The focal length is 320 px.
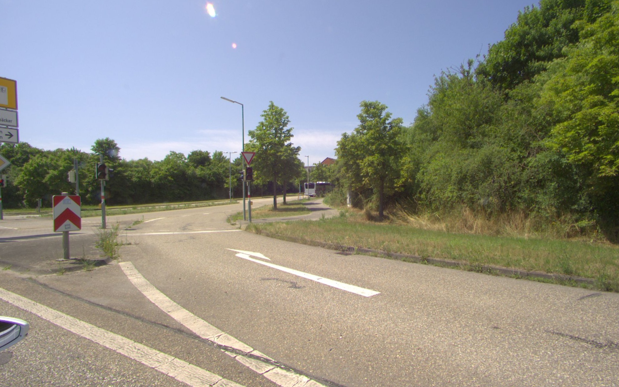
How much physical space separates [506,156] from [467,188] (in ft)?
6.23

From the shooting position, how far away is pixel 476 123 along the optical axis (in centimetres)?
1546

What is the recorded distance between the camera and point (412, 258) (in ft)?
24.7

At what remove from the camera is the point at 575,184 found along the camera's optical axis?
1119cm

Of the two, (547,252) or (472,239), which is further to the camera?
(472,239)

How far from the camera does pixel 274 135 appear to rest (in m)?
29.8

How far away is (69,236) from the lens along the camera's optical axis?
38.2ft

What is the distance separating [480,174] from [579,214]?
12.2 feet

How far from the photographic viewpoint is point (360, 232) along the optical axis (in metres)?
11.6

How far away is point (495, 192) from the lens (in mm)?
13032

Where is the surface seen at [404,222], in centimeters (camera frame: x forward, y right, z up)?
(1561, 468, -140)

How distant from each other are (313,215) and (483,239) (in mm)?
13074

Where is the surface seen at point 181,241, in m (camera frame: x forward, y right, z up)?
(11.35, -4.59, -1.64)

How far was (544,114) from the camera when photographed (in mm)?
12388

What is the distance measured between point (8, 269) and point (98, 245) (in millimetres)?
2416

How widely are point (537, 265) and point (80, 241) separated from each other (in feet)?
40.7

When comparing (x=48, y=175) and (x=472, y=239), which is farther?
(x=48, y=175)

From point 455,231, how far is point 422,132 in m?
13.6

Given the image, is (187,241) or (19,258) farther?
(187,241)

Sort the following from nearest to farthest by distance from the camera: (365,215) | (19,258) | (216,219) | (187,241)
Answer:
1. (19,258)
2. (187,241)
3. (365,215)
4. (216,219)

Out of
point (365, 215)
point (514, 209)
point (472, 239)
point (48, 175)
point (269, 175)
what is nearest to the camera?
point (472, 239)

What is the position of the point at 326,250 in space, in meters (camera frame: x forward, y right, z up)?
(9.17, 0.48, -1.59)

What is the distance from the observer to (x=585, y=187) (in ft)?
36.0
